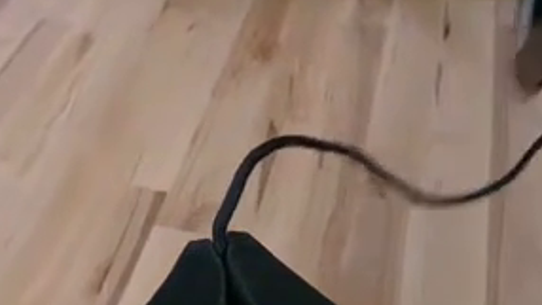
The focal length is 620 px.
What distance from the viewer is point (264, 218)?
445mm

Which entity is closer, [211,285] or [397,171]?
[211,285]

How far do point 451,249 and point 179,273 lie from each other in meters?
0.37

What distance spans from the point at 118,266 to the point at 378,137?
8.74 inches

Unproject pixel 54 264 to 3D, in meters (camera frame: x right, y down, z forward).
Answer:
(-0.155, 0.080, 0.419)

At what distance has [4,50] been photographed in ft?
1.94

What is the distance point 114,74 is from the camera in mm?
556

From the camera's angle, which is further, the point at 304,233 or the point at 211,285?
the point at 304,233

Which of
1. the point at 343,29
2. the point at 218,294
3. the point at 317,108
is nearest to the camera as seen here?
the point at 218,294

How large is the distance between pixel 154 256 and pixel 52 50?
0.906 ft

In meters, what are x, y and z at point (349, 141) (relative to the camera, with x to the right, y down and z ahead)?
(0.058, -0.009, 0.495)

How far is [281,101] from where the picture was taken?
52.7 centimetres

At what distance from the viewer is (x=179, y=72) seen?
0.56 meters

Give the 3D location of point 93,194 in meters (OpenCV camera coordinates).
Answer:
(-0.137, 0.032, 0.461)

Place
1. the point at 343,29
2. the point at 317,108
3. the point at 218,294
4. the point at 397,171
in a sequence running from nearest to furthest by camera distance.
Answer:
the point at 218,294 < the point at 397,171 < the point at 317,108 < the point at 343,29

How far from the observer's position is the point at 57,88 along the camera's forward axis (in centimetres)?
54.6

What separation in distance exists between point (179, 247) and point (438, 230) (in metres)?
0.18

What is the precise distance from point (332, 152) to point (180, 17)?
229 millimetres

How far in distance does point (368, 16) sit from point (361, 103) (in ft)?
0.39

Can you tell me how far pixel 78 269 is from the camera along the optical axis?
1.364 ft

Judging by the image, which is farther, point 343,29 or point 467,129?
point 343,29

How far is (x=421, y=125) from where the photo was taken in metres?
0.50

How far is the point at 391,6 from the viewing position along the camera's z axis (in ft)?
2.01
